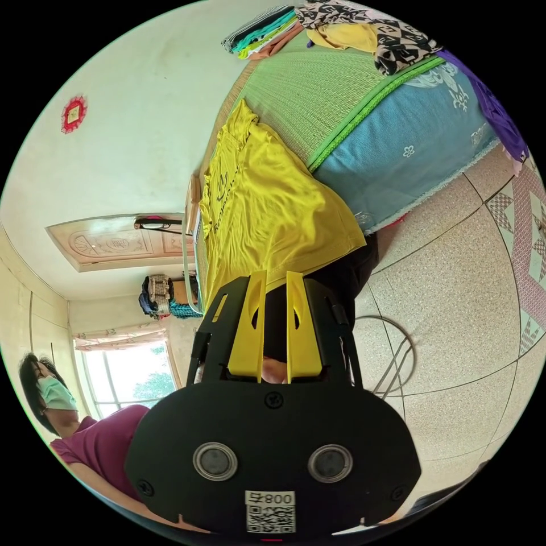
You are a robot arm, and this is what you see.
(1) Judging from the image, how far is the spot at pixel (151, 362) from the spot at pixel (146, 268)?
(a) 1.78 meters (b) 0.89 meters
Solution: (a)
(2) Can you estimate how far the spot at pixel (152, 380) is from the spot at pixel (398, 339)?
(a) 1.70 meters (b) 15.38 meters (c) 3.54 meters (d) 7.38 meters
Solution: (c)
(3) what's the real distance the spot at pixel (158, 367) to the spot at pixel (181, 356)
(a) 0.25 meters (b) 0.52 meters (c) 1.09 meters
Solution: (b)
(4) depth of the spot at pixel (146, 268)
(a) 2.78 meters (b) 1.81 meters
Solution: (b)
(5) Estimate how far from the lens the spot at pixel (158, 367) is.
(a) 3.33 meters (b) 2.22 meters
Solution: (b)
(6) Given the spot at pixel (151, 362) and the spot at pixel (398, 339), return the one farther from the camera.
(a) the spot at pixel (151, 362) (b) the spot at pixel (398, 339)
Solution: (a)
(7) What's the range from the camera to the spot at pixel (152, 380)?
(a) 1.44 meters (b) 2.06 meters (c) 2.96 meters
Solution: (b)
(8) From this vantage point, how far off is the spot at pixel (181, 356)?
(a) 2.43 meters (b) 6.13 meters (c) 3.86 meters
Solution: (a)
